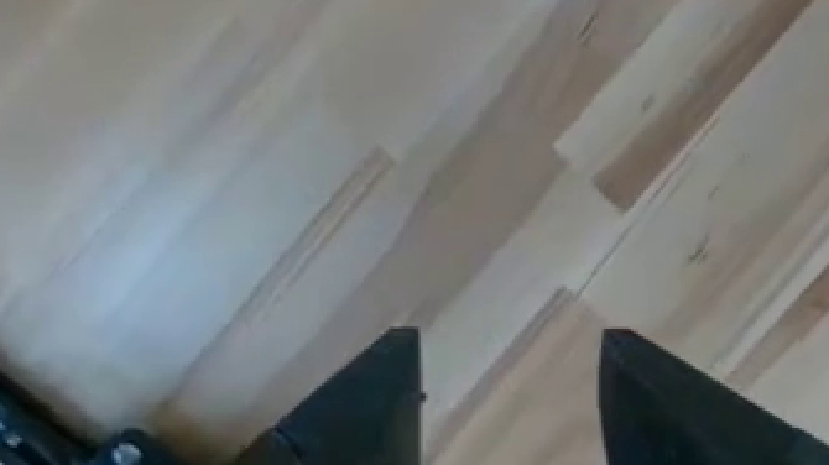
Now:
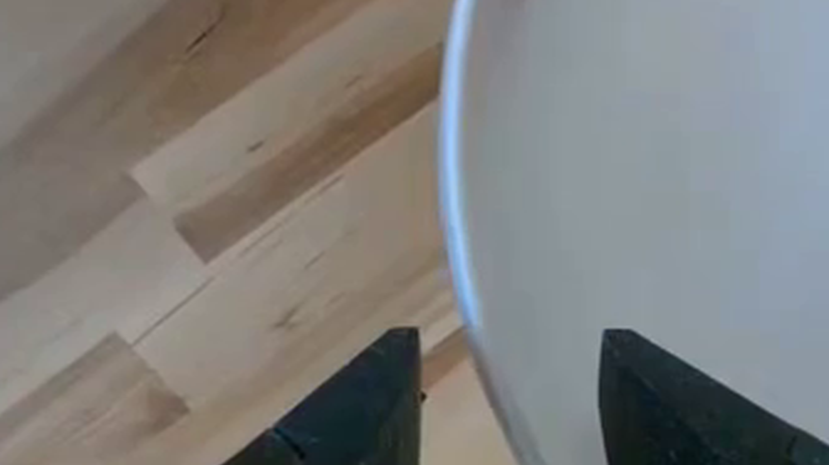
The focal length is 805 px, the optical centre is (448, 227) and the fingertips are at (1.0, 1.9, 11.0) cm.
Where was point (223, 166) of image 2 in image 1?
[625, 126]
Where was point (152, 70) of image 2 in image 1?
[559, 58]
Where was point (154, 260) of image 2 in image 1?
[583, 218]
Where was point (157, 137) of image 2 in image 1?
[570, 112]
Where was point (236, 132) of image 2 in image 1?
[629, 95]
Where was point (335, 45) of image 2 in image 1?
[695, 2]
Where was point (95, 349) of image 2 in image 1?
[550, 303]
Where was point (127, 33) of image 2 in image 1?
[534, 35]
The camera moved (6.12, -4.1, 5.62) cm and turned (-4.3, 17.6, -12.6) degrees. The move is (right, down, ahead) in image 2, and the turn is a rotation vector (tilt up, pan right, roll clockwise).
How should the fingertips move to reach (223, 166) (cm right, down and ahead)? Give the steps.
Match in image 1: (625, 126)
Lens distortion: small
Corrected for the turn = (625, 126) rotated by (4.3, -17.6, 12.6) degrees = (401, 81)
Disparity in x = 401 - 223 = 178 px
Pixels from centre = 401 - 448 = -47 px
Depth = (focal length * move right - pixels from centre * move ahead) / disparity = (805 * 6.12 - (-47) * 5.62) / 178 = (4926.6 - (-264.14)) / 178 = 5190.74 / 178 = 29.2 cm
Right of the camera = (x - centre x) * depth / focal length = (223 - 448) * 29.2 / 805 = -8.2 cm
Down from the camera = (y - centre y) * depth / focal length = (166 - 227) * 29.2 / 805 = -2.2 cm
Offset = (right, down, depth) - fingertips = (-8.2, -2.2, 29.2) - (1.0, 1.9, 11.0) = (-9.2, -4.1, 18.2) cm
Would closing now pinch that exact spot? no
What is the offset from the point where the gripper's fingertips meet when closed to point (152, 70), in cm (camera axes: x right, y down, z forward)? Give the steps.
Match in image 1: (559, 58)
Lens distortion: small
Corrected for the turn = (559, 58) rotated by (4.3, -17.6, 12.6) degrees = (353, -4)
Disparity in x = 353 - 152 = 201 px
Pixels from centre = 353 - 448 = -95 px
Depth = (focal length * move right - pixels from centre * move ahead) / disparity = (805 * 6.12 - (-95) * 5.62) / 201 = (4926.6 - (-533.9)) / 201 = 5460.5 / 201 = 27.2 cm
Right of the camera = (x - centre x) * depth / focal length = (152 - 448) * 27.2 / 805 = -10.0 cm
Down from the camera = (y - centre y) * depth / focal length = (70 - 227) * 27.2 / 805 = -5.3 cm
Offset = (right, down, depth) - fingertips = (-10.0, -5.3, 27.2) - (1.0, 1.9, 11.0) = (-11.0, -7.2, 16.2) cm
Would closing now pinch that exact spot? no
